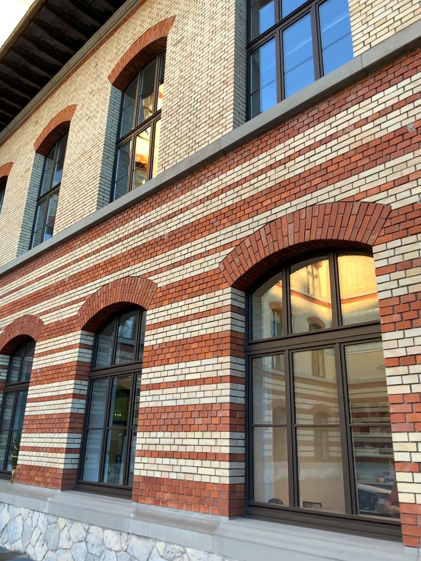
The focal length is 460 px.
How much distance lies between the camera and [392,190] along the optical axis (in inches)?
161

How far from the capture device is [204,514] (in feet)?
14.9

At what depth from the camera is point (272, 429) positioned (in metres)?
4.67

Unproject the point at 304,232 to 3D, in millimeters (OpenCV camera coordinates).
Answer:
(966, -429, 4719)

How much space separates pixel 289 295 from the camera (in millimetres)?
4922

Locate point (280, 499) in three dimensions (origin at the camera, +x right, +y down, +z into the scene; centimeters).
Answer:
(67, 211, 436)

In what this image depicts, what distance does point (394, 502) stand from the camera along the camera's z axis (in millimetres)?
3461

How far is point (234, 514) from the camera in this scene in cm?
443

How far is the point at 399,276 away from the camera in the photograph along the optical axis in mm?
3812

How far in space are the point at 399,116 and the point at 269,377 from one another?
282 centimetres

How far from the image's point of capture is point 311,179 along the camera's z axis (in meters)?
4.82

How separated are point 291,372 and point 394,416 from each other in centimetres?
131

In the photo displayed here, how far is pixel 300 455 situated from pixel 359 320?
1.42m

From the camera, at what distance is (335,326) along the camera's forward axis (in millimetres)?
4414

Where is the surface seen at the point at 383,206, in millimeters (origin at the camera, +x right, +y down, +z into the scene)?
(1546, -609, 4129)
